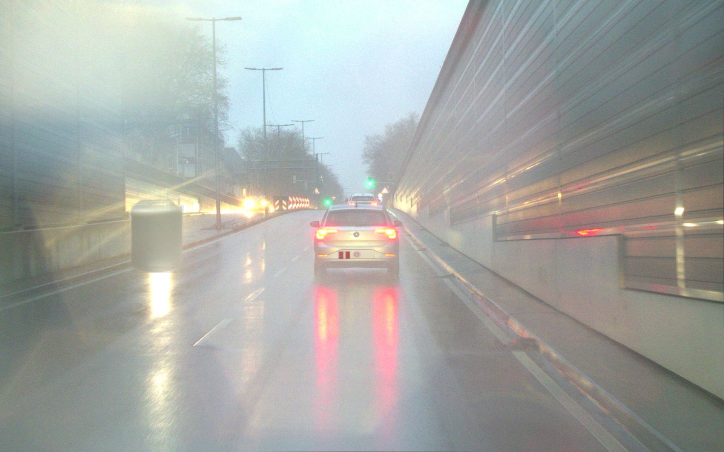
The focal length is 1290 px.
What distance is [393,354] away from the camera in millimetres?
24718

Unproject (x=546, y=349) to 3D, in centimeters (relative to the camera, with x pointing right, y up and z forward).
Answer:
(192, -131, 1323)

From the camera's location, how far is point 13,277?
804 inches

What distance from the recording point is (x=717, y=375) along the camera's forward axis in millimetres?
9010

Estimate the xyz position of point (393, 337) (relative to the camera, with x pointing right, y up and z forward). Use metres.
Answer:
(0.65, -2.20, 24.65)

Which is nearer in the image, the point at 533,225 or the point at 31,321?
the point at 533,225

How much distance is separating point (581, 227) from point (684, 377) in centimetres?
527

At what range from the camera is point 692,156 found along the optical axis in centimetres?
973

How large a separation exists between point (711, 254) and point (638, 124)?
2665mm

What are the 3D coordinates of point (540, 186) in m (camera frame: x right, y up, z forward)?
(2.58, 0.50, 18.38)

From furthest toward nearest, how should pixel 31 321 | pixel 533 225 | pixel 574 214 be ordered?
pixel 31 321
pixel 533 225
pixel 574 214

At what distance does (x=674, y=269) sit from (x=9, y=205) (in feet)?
44.3

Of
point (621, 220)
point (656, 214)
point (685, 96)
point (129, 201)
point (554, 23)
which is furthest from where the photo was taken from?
point (129, 201)

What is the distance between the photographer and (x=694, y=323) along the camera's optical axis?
31.5 feet

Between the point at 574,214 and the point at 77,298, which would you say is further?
the point at 77,298

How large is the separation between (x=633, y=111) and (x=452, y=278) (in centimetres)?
1323

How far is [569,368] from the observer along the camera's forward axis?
1188 centimetres

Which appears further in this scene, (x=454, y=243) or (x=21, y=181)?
(x=454, y=243)

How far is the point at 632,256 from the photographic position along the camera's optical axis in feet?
39.8

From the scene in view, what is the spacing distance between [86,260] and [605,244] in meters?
14.6

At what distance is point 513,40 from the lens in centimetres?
2233

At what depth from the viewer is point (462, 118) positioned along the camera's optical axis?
36236mm

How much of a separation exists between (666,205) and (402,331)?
14.3 meters
